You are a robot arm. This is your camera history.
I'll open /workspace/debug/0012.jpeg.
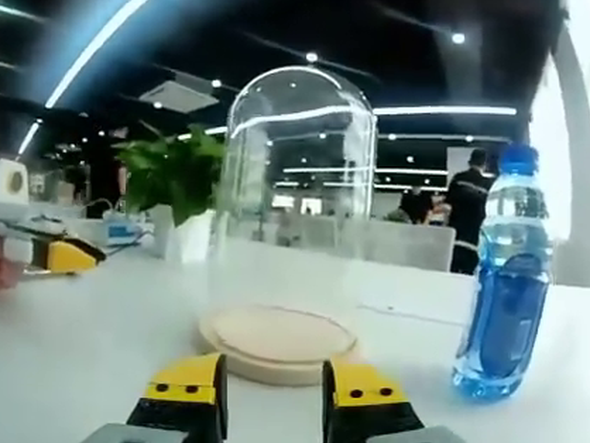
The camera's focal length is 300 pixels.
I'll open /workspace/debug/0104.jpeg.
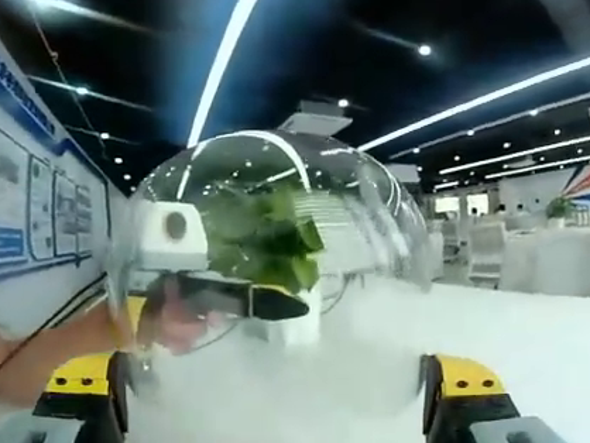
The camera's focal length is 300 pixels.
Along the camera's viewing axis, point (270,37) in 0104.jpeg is 2.5 m out.
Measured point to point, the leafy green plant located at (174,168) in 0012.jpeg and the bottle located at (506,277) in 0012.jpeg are 0.6 m apart.
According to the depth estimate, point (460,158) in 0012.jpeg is 4.7 m from the camera.
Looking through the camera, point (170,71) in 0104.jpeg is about 2.7 m away.
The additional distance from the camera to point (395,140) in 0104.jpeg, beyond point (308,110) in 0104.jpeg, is 0.8 m.
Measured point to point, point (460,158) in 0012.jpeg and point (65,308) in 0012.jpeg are 5.6 m apart.
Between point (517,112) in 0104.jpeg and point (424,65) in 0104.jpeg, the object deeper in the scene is point (517,112) in 0104.jpeg.
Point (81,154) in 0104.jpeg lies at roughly 3.8 m from the camera.
